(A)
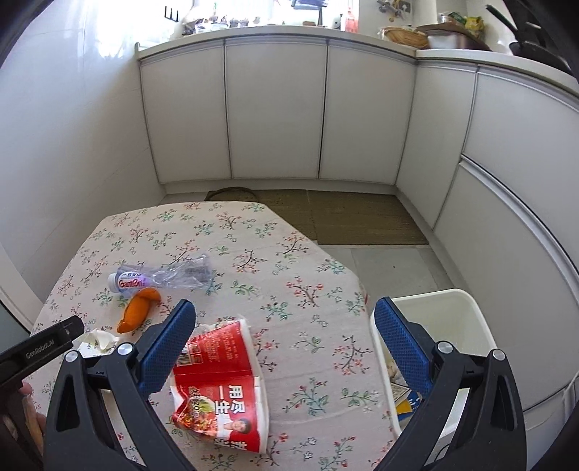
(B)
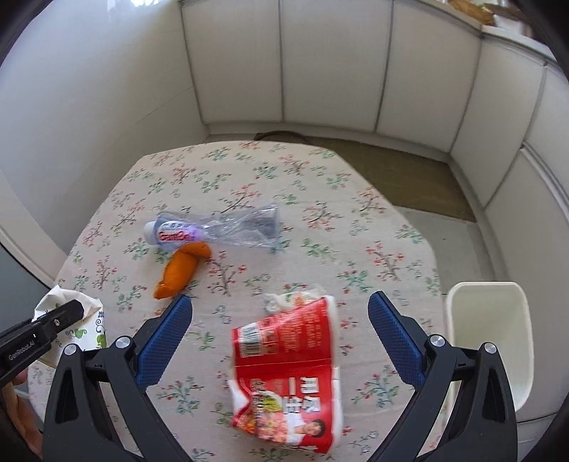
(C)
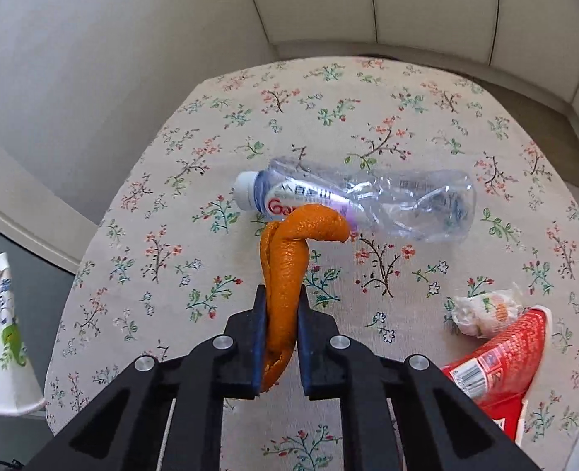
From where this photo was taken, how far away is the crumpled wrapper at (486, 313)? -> Judging by eye, the crumpled wrapper at (486, 313) is 123 millimetres from the camera.
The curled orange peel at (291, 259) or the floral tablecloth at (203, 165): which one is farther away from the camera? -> Of the curled orange peel at (291, 259) and the floral tablecloth at (203, 165), the more distant from the viewpoint is the floral tablecloth.
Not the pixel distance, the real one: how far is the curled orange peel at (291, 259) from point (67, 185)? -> distance from the curled orange peel at (291, 259) to point (67, 185) is roughly 441 millimetres
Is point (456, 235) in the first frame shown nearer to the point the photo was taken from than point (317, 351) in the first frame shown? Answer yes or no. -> no
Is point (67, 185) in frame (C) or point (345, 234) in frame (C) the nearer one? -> Between point (67, 185) in frame (C) and point (345, 234) in frame (C), the one more in the foreground is point (345, 234) in frame (C).
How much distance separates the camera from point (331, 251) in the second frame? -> From where the picture was taken, point (331, 251) in the second frame is about 265 millimetres away.
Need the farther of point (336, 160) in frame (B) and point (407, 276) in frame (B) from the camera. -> Of point (336, 160) in frame (B) and point (407, 276) in frame (B), the one farther from the camera is point (336, 160) in frame (B).
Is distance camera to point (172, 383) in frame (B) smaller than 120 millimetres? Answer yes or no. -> no
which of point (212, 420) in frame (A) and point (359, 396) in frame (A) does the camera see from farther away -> Seen from the camera, of point (212, 420) in frame (A) and point (359, 396) in frame (A) the further one is point (359, 396) in frame (A).
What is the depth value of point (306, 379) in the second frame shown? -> Along the camera's viewing axis, point (306, 379) in the second frame shown is 154 millimetres out.
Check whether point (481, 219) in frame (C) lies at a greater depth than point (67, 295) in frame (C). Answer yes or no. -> no
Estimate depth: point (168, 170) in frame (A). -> The depth at point (168, 170) in frame (A) is 950 millimetres.
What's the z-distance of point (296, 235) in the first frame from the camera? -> In camera coordinates, point (296, 235) in the first frame has a depth of 424 millimetres.
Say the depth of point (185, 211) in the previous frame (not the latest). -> Relative to the camera, point (185, 211) in the previous frame (not the latest) sits at a depth of 305 millimetres.
